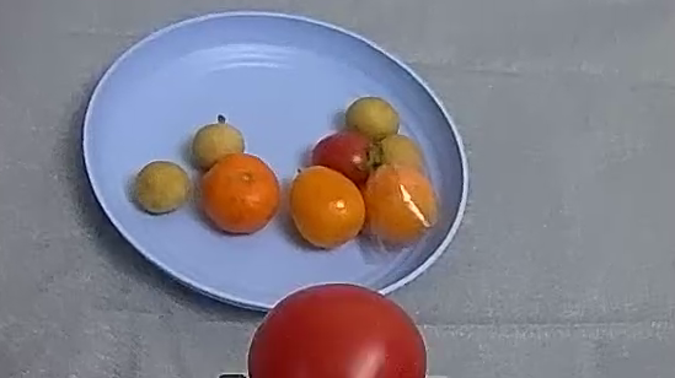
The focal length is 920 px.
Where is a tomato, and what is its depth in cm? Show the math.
Position in the image: (335, 363)
Opposite edges: (248, 371), (424, 371)
Apparent size = 424 − 248 = 176 px
Real size ≈ 2.8 cm
Distance = focal length × real size / apparent size = 920 × 2.8 / 176 = 14.6 cm
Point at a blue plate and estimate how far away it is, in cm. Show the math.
Position in the image: (279, 75)
Opposite edges: (91, 183), (456, 130)
Apparent size = √((456 − 91)² + (183 − 130)²) = 369 px
Real size ≈ 19.4 cm
Distance = focal length × real size / apparent size = 920 × 19.4 / 369 = 48.4 cm
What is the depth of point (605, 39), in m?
0.605
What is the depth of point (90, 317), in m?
0.402
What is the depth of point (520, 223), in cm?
48.9
